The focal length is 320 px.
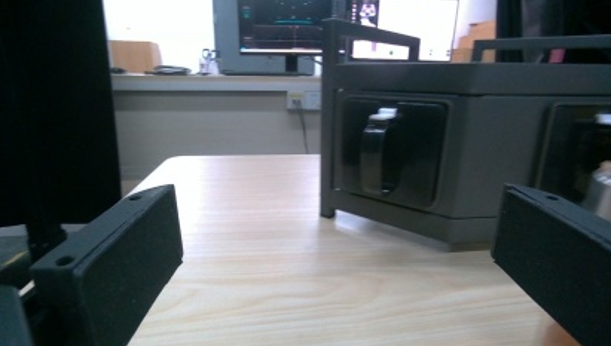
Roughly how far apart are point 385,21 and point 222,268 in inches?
75.58

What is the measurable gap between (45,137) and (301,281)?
53.84 inches

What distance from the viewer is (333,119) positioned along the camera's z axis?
232 mm

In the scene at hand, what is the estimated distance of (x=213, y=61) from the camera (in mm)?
1811

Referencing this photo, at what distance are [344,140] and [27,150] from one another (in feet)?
4.42

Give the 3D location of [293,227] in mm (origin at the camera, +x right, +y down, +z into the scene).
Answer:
(-9, 42, 245)

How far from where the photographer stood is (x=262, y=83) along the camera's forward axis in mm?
1557

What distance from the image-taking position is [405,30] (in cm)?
182.3

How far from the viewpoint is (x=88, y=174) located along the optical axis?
122.4 centimetres

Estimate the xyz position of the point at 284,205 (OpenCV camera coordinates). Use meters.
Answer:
(-0.019, 0.029, 0.287)

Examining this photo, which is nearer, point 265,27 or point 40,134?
point 40,134

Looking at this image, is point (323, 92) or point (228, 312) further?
point (323, 92)

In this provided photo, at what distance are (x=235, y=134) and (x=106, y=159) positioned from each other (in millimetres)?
587

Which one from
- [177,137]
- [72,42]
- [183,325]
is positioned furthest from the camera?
[177,137]

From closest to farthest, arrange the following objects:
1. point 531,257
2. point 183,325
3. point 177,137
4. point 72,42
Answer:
point 531,257 → point 183,325 → point 72,42 → point 177,137

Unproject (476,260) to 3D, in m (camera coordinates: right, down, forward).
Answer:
(0.109, 0.056, 0.206)

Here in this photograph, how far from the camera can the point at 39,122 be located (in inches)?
44.70

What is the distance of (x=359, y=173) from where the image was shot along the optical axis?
22.3 centimetres

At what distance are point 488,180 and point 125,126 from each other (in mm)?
1680

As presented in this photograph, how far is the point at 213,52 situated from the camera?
6.037ft

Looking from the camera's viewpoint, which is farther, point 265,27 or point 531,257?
point 265,27

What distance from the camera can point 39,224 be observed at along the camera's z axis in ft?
3.75

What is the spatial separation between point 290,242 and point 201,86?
1.47 m
